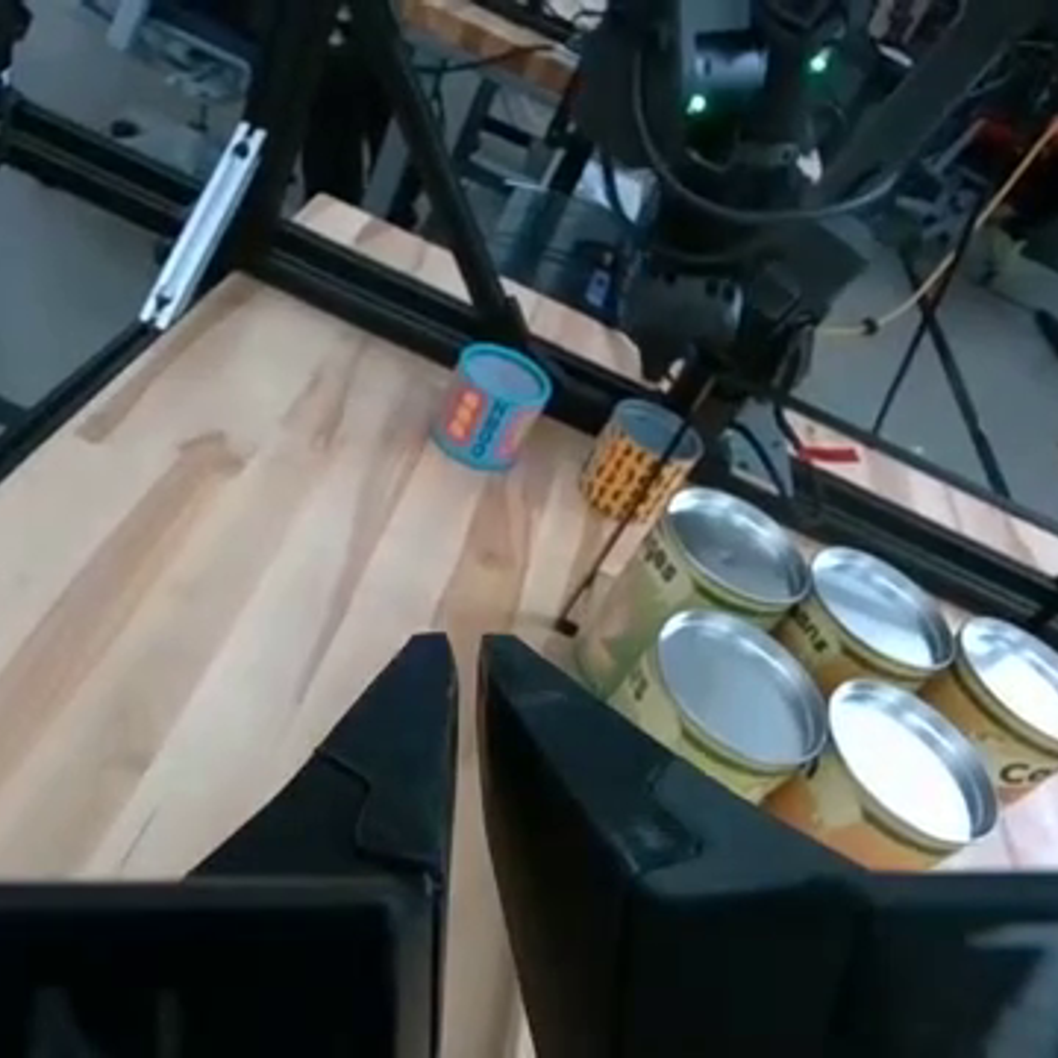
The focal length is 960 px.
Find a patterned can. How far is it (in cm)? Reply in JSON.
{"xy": [715, 562], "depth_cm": 39.1}
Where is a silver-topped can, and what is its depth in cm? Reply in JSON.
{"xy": [865, 630], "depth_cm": 38.9}
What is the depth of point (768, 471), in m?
0.699
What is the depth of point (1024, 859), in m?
0.533
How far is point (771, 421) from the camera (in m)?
0.715
